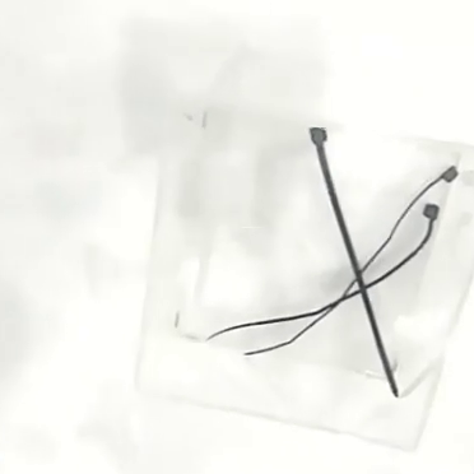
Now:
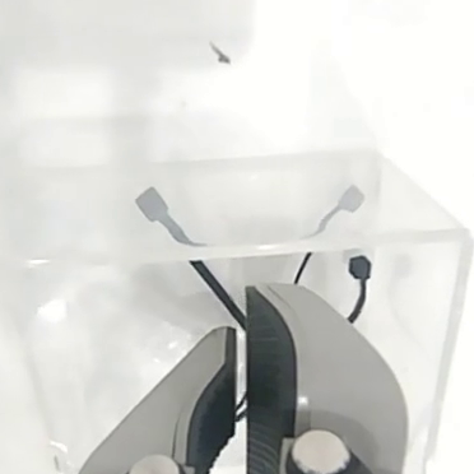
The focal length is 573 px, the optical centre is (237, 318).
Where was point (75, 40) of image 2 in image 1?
[106, 119]
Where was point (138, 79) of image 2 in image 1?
[141, 136]
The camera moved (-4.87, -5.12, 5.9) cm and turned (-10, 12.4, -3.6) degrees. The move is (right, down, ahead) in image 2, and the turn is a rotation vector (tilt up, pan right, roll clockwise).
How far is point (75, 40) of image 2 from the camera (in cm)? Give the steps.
Same point in image 1: (106, 119)
Lens distortion: small
With the camera's turn undone = (106, 119) rotated by (10, -12.4, 3.6) degrees = (-33, -38)
Parallax in x = -33 − 75 = -108 px
Pixels from centre = -33 − 237 = -270 px
Depth = (focal length × move right − pixels from centre × move ahead) ÷ parallax = (573 × (-4.87) − (-270) × 5.9) ÷ (-108) = (-2790.51 − (-1593)) ÷ (-108) = -1197.51 ÷ (-108) = 11.1 cm
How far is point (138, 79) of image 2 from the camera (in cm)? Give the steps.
Same point in image 1: (141, 136)
Lens distortion: small
With the camera's turn undone = (141, 136) rotated by (10, -12.4, 3.6) degrees = (10, -9)
Parallax in x = 10 − 138 = -128 px
Pixels from centre = 10 − 237 = -227 px
Depth = (focal length × move right − pixels from centre × move ahead) ÷ parallax = (573 × (-4.87) − (-227) × 5.9) ÷ (-128) = (-2790.51 − (-1339.3)) ÷ (-128) = -1451.21 ÷ (-128) = 11.3 cm
